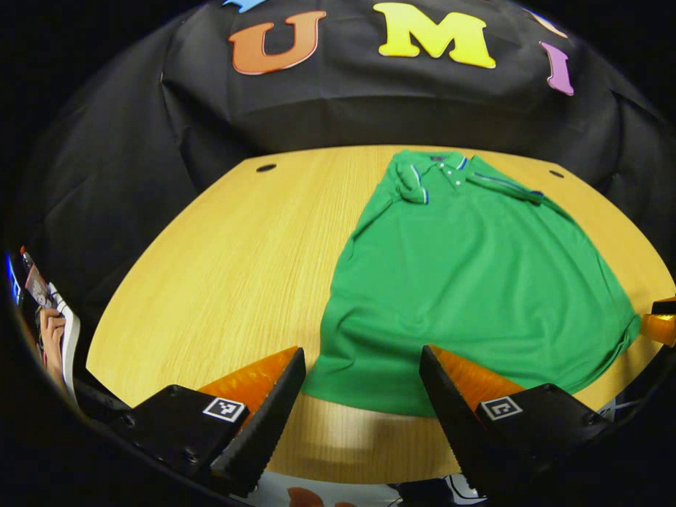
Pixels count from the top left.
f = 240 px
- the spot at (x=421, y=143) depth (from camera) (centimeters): 57.6
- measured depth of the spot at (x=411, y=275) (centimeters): 21.8
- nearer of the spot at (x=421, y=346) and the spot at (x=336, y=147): spot at (x=421, y=346)
